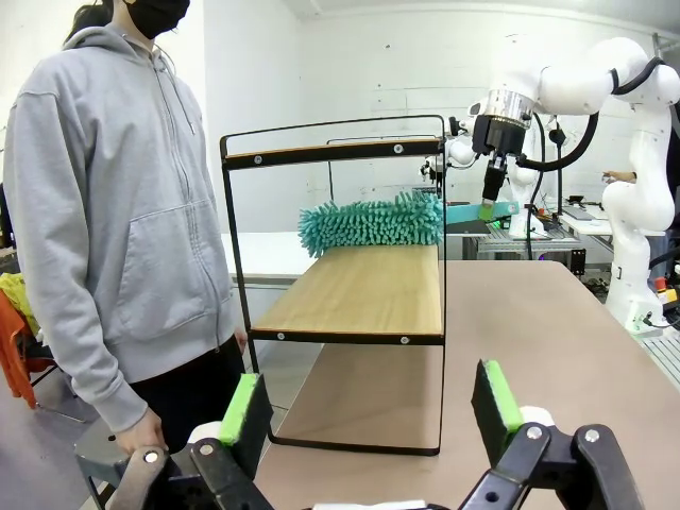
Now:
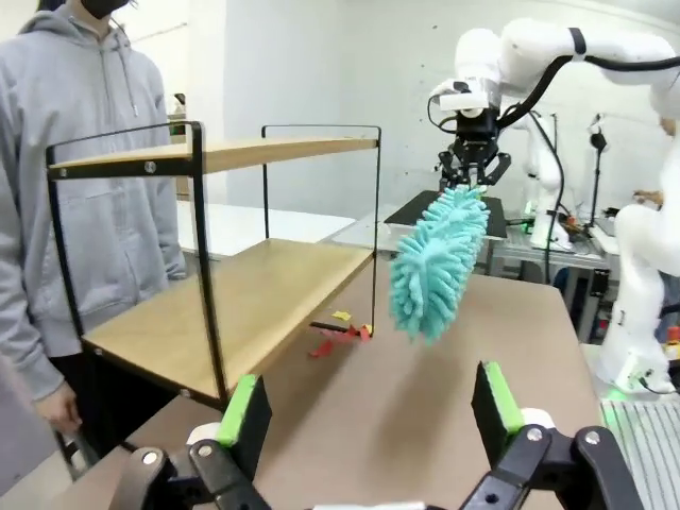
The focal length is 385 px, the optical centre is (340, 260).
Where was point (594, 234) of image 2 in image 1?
[564, 220]
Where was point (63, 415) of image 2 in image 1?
[152, 443]
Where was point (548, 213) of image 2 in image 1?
[525, 206]
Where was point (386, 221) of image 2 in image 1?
hidden
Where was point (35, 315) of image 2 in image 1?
[110, 339]
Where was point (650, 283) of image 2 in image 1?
[639, 242]
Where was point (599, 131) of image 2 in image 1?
[557, 127]
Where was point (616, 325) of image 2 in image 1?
[616, 280]
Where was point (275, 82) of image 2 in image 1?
[248, 111]
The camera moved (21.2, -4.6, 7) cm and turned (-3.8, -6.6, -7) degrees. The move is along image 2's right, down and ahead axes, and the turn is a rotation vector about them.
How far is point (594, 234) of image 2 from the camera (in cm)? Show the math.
Same point in image 1: (564, 220)
Lens distortion: too large to triangulate
Depth ~ 174.8 cm
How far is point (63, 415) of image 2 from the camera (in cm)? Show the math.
Same point in image 1: (152, 443)
Lens distortion: too large to triangulate
Depth ~ 51.2 cm
